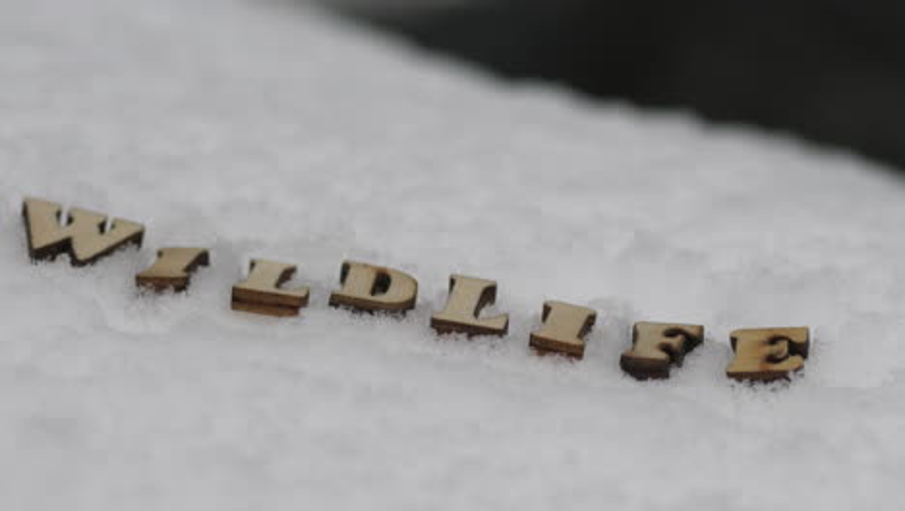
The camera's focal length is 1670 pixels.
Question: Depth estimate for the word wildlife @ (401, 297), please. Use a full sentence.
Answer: The word wildlife @ (401, 297) lies at roughly 29.7 centimetres from the camera.

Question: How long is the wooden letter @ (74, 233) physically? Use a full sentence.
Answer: The true length of the wooden letter @ (74, 233), not its pixel size, is 2.1 centimetres.

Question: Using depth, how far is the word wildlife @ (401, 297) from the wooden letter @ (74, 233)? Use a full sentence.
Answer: The word wildlife @ (401, 297) and the wooden letter @ (74, 233) sit about 6.3 centimetres from each other.

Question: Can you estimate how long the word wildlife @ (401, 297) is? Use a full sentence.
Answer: Taking its longest dimension, the word wildlife @ (401, 297) measures about 13.9 centimetres.

